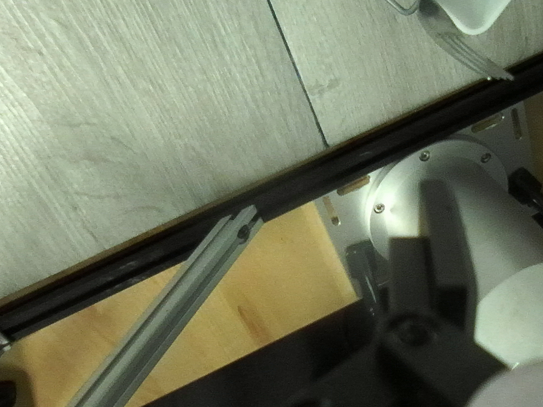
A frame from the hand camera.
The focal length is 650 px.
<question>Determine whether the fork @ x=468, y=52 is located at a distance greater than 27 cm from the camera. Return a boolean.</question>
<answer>true</answer>
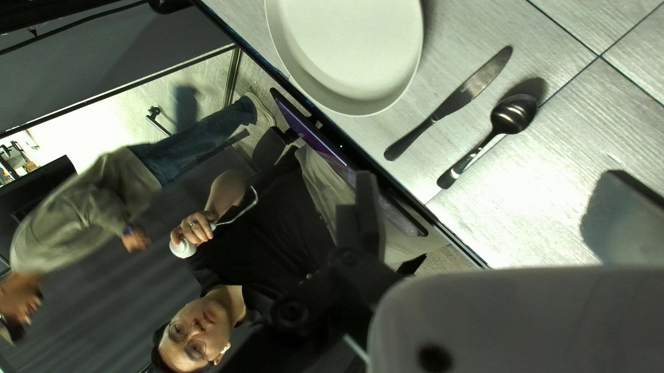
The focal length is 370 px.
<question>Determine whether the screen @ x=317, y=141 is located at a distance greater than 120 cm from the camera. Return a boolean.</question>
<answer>false</answer>
